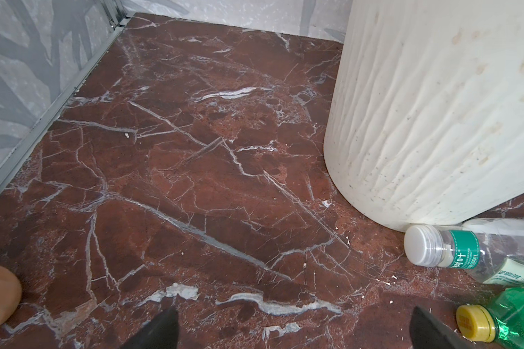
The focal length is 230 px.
**If the robot must leave behind whichever item appears nearer the bottom of the photo, which of the white cap located at <420, 246> or the yellow cap located at <477, 323> does it take?**
The white cap.

**To approach the white cap located at <420, 246>, should a gripper at the image's centre head right or left in the picture?**
Right.

